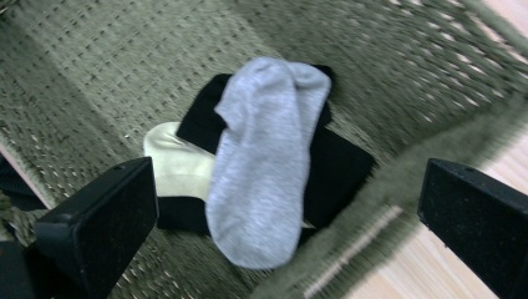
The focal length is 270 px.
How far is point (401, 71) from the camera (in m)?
0.208
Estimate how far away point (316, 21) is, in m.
0.253
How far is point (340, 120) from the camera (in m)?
0.245
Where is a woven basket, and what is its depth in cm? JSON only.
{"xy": [108, 62], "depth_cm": 26.9}
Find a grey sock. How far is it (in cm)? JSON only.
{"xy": [275, 92], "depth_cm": 19.9}
